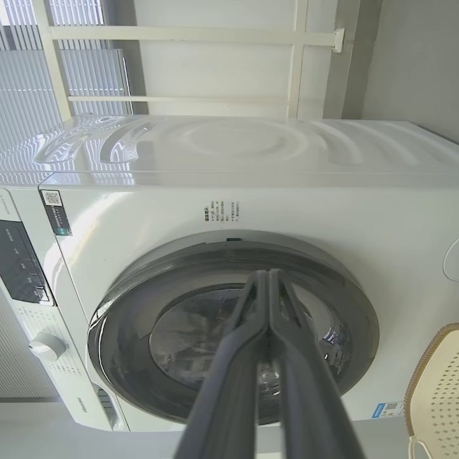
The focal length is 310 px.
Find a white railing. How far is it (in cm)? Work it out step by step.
Pixel: (297, 37)
Endpoints: (46, 60), (302, 60)
Apparent span = 302 - 46 = 256 px
Real span ~ 79.2 cm
Distance = focal length * real span / apparent span = 310 * 79.2 / 256 = 95.9 cm
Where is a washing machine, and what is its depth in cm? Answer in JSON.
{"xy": [129, 212], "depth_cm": 37.9}
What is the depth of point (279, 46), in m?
1.000
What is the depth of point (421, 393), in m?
0.525
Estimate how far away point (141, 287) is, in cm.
39.5
